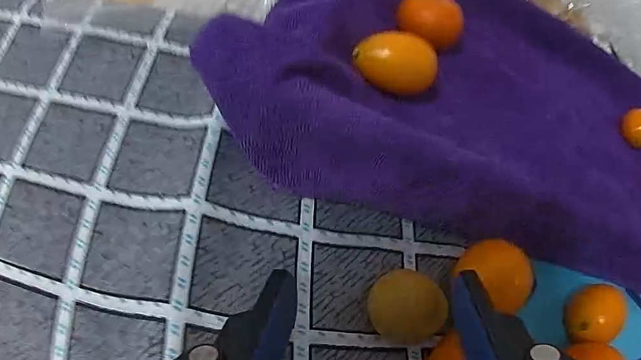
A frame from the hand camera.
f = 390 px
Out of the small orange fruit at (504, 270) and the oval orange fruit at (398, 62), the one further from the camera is the oval orange fruit.
